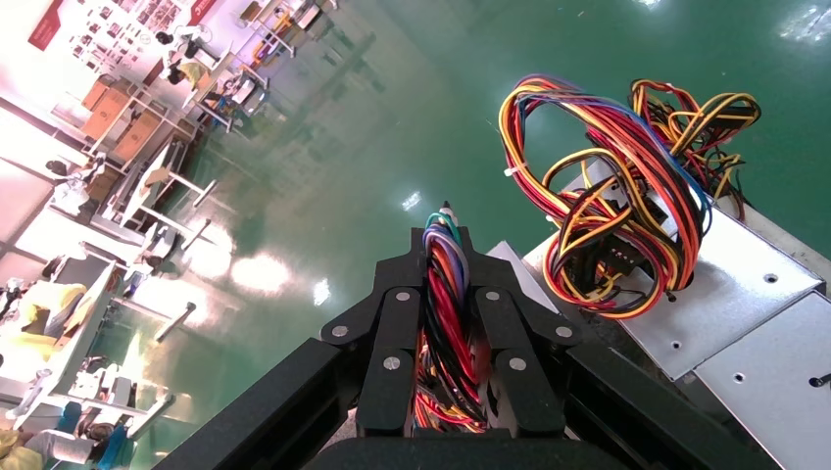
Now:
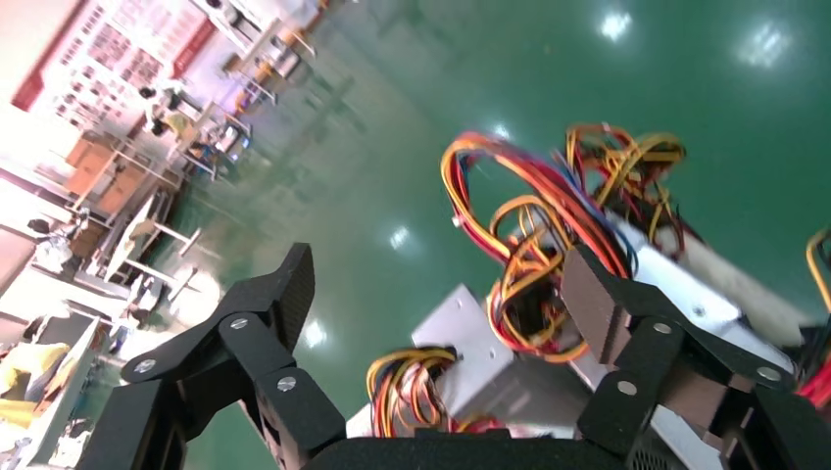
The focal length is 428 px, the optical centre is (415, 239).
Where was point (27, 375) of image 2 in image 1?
[47, 312]
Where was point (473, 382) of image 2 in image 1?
hidden
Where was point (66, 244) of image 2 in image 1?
[83, 187]
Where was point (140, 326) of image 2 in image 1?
[154, 272]
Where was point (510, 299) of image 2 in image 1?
[570, 251]
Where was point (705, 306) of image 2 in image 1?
[777, 274]
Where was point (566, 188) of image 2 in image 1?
[644, 137]
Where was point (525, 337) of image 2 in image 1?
[581, 292]
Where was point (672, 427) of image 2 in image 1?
[734, 392]
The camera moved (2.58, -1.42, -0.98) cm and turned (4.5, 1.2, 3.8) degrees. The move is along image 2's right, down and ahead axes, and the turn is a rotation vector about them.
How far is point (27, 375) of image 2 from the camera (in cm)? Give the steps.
In image 1: (47, 312)
Lens distortion: small
Without the rotation = (47, 312) rotated by (-4.5, -1.2, -3.8) degrees = (31, 375)
Disparity in x = 31 - 27 = 4 px, too small to triangulate
Depth by eye ≈ 415.7 cm
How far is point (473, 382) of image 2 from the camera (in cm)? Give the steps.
In image 1: hidden, so can't triangulate
Depth by eye ≈ 30.2 cm
